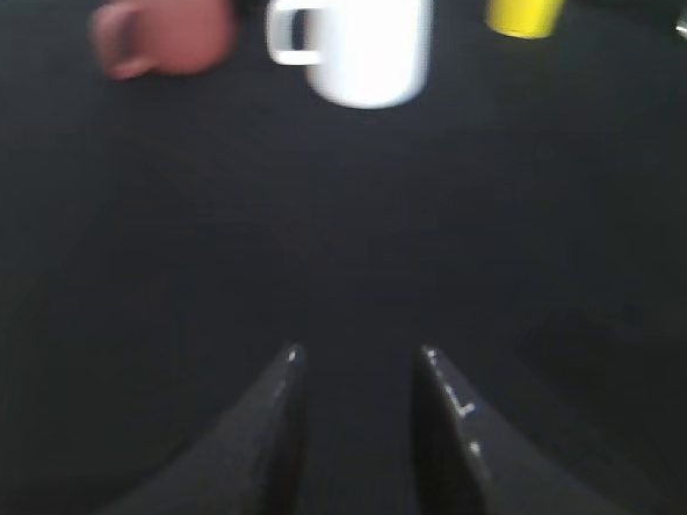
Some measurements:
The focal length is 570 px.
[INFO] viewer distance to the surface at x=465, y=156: 42 centimetres
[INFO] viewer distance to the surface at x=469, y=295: 34 centimetres
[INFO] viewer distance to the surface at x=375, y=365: 31 centimetres
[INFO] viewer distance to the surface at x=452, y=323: 33 centimetres
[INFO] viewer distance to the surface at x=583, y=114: 46 centimetres
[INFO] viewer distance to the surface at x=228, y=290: 34 centimetres
